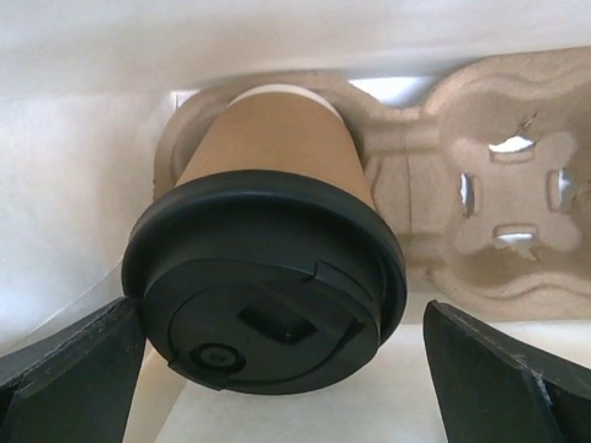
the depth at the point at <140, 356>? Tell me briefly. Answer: I'd estimate 14.2 cm.
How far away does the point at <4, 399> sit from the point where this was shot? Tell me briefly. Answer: I'd estimate 7.5 cm.
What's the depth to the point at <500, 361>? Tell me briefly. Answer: 9.6 cm from the camera.
